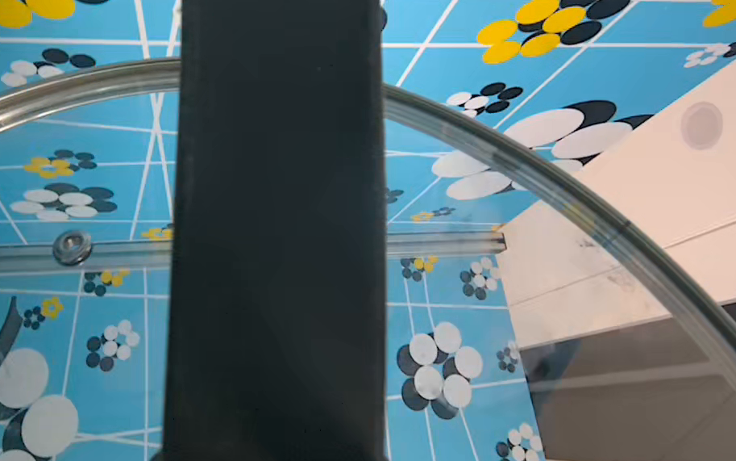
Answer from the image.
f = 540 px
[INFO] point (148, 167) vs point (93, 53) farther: point (148, 167)
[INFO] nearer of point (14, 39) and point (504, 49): point (14, 39)
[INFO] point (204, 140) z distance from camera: 8.7 cm
